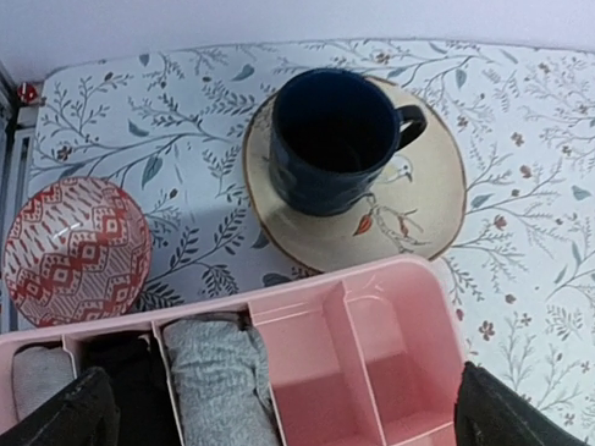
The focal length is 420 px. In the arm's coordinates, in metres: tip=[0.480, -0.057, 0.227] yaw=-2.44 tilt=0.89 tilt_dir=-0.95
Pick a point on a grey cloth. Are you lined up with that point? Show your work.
Grey cloth: pixel (216, 356)
Going straight down, the gripper lands at: (262, 380)
Gap right in the picture ~ -0.027 m
Gap up in the picture ~ 0.013 m
Picture right, in the arm's axes = (cos(yaw), sin(yaw)) = (cos(-2.44), sin(-2.44)) = (-0.764, -0.645)
Picture up, in the arm's axes = (-sin(yaw), cos(yaw)) = (0.645, -0.764)
Move = gap right * picture right + gap up * picture up = -0.027 * (-0.764, -0.645) + 0.013 * (0.645, -0.764) = (0.029, 0.007) m
Goal = tip + move = (0.480, -0.057) + (0.029, 0.007) = (0.509, -0.050) m
Distance to move = sqrt(0.029**2 + 0.007**2) = 0.030 m
Lined up (within 0.02 m)? 0.030 >= 0.02, so no
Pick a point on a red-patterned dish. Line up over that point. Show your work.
Red-patterned dish: pixel (77, 252)
Going straight down, the gripper lands at: (262, 380)
Gap right in the picture ~ -0.149 m
Gap up in the picture ~ 0.090 m
Picture right, in the arm's axes = (cos(yaw), sin(yaw)) = (cos(-2.44), sin(-2.44)) = (-0.764, -0.645)
Picture up, in the arm's axes = (-sin(yaw), cos(yaw)) = (0.645, -0.764)
Move = gap right * picture right + gap up * picture up = -0.149 * (-0.764, -0.645) + 0.090 * (0.645, -0.764) = (0.172, 0.027) m
Goal = tip + move = (0.480, -0.057) + (0.172, 0.027) = (0.652, -0.030) m
Distance to move = sqrt(0.172**2 + 0.027**2) = 0.174 m
Lined up to begin with (within 0.02 m)? 0.174 >= 0.02, so no
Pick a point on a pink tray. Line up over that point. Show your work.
Pink tray: pixel (365, 417)
Going straight down, the gripper lands at: (262, 380)
Gap right in the picture ~ 0.072 m
Gap up in the picture ~ -0.029 m
Picture right, in the arm's axes = (cos(yaw), sin(yaw)) = (cos(-2.44), sin(-2.44)) = (-0.764, -0.645)
Picture up, in the arm's axes = (-sin(yaw), cos(yaw)) = (0.645, -0.764)
Move = gap right * picture right + gap up * picture up = 0.072 * (-0.764, -0.645) + (-0.029) * (0.645, -0.764) = (-0.074, -0.024) m
Goal = tip + move = (0.480, -0.057) + (-0.074, -0.024) = (0.406, -0.081) m
Distance to move = sqrt((-0.074)**2 + (-0.024)**2) = 0.078 m
Lined up to begin with (within 0.02 m)? 0.078 >= 0.02, so no
